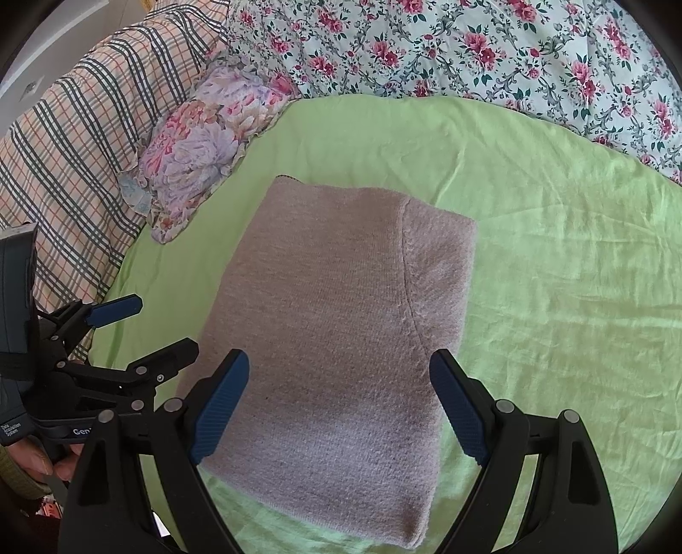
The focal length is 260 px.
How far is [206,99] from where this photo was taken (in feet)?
1.38

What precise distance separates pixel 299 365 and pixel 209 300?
0.19m

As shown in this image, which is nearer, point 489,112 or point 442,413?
point 442,413

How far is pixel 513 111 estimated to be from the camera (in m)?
0.24

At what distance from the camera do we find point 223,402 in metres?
0.08

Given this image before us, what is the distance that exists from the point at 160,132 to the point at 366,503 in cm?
69.8

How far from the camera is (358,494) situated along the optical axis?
13.0 centimetres

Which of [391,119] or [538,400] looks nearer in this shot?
[538,400]

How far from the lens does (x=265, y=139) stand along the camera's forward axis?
0.46 m

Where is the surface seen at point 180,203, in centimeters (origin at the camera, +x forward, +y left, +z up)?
(44.3, 31.4, 15.8)

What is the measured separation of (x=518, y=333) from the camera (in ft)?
0.60

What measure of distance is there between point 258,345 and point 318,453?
0.09 metres

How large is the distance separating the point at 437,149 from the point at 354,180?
0.384 ft

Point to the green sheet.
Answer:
(576, 298)

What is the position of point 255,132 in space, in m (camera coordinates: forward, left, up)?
(0.483, 0.179, 0.323)

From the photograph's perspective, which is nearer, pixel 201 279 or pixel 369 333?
pixel 369 333

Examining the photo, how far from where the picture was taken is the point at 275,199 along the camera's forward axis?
0.28 meters

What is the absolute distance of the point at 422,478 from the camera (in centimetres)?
12.2
